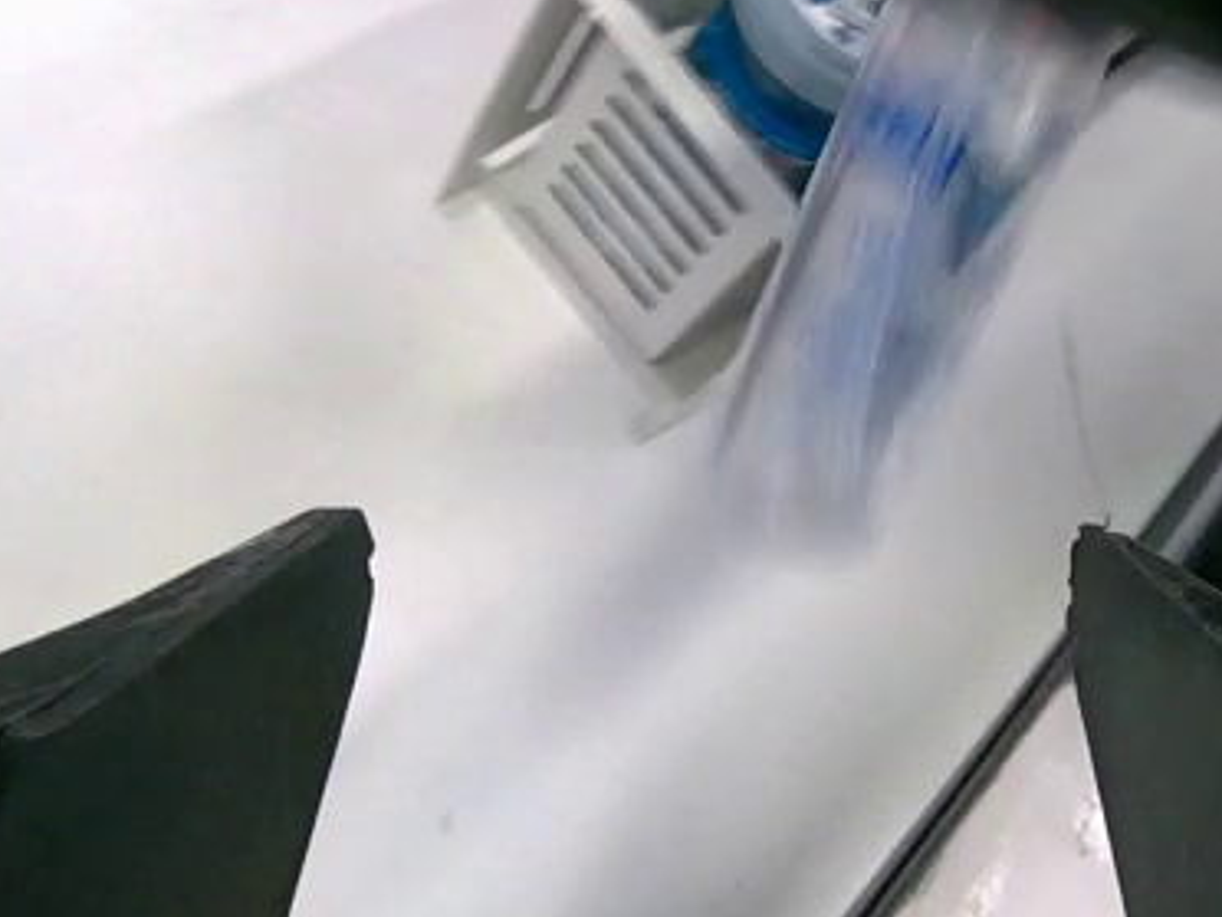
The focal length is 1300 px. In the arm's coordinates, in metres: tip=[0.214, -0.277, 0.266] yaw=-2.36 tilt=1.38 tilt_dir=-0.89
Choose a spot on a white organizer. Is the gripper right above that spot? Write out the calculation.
White organizer: at (612, 162)
Going straight down, the gripper lands at: (320, 838)
Offset right in the picture ≈ 0.040 m
Offset up in the picture ≈ 0.180 m
Picture right, in the arm's axes = (cos(yaw), sin(yaw)) = (cos(-2.36), sin(-2.36)) = (-0.710, -0.704)
Picture up, in the arm's axes = (-sin(yaw), cos(yaw)) = (0.704, -0.710)
Move = offset right × picture right + offset up × picture up = 0.040 × (-0.710, -0.704) + 0.180 × (0.704, -0.710) = (0.098, -0.156) m
New position = tip + move = (0.214, -0.277) + (0.098, -0.156) = (0.312, -0.433) m
Distance to move = √(0.098² + (-0.156)²) = 0.184 m
Lined up (within 0.02 m)? 0.184 ≥ 0.02, so no
